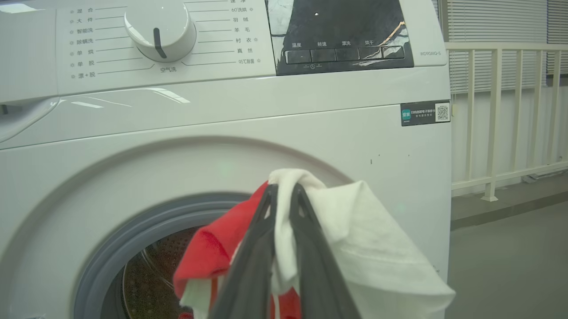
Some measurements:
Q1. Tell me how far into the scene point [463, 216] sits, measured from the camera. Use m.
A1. It's 1.211 m away.

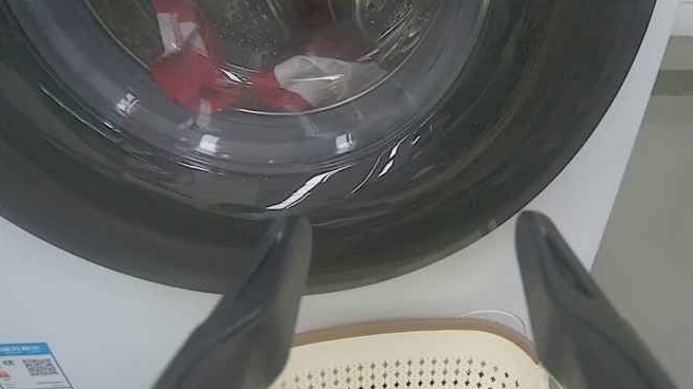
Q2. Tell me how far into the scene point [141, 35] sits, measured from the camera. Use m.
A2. It's 0.425 m away.

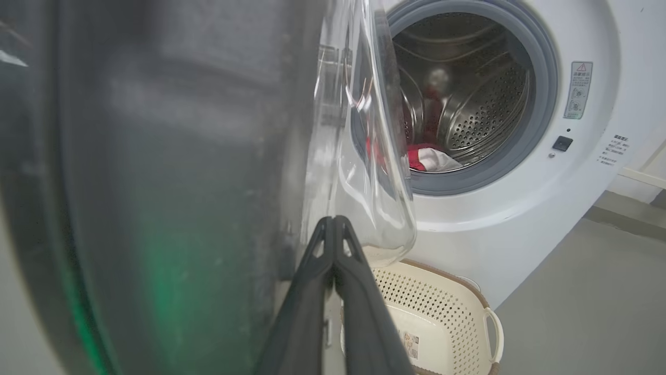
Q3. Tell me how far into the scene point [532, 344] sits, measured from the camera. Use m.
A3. It's 0.582 m away.

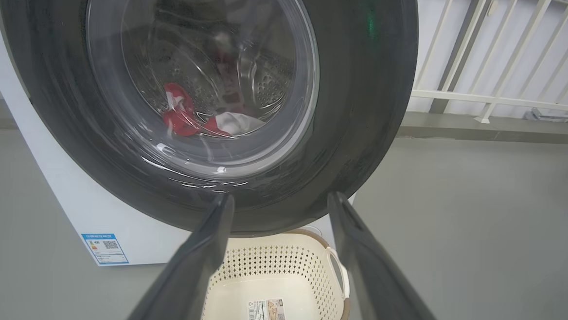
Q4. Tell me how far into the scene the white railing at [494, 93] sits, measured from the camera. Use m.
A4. It's 1.383 m away.

